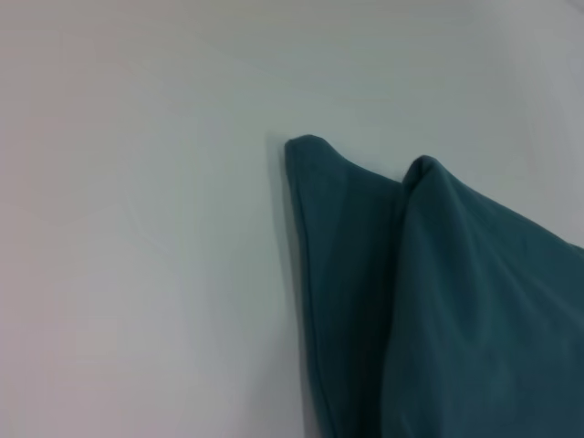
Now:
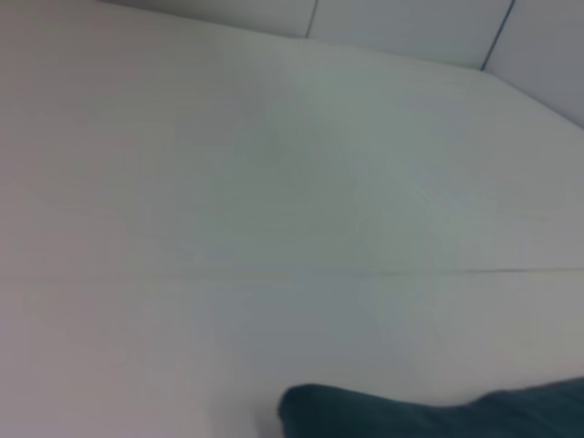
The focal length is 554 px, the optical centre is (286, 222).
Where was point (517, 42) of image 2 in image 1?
out of view
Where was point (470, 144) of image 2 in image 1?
out of view
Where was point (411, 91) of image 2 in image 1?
out of view
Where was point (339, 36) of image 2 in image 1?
out of view
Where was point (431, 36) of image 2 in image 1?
out of view
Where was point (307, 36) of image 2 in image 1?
out of view
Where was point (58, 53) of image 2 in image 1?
out of view
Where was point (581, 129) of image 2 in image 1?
out of view
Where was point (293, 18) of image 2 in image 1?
out of view
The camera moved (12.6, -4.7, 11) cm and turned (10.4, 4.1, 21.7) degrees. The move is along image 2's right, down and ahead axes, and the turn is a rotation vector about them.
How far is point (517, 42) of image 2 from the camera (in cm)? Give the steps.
In image 1: out of view, so can't triangulate
Depth by eye ~ 102.3 cm
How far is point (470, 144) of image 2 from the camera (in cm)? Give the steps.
In image 1: out of view, so can't triangulate
Depth by eye ~ 67.0 cm
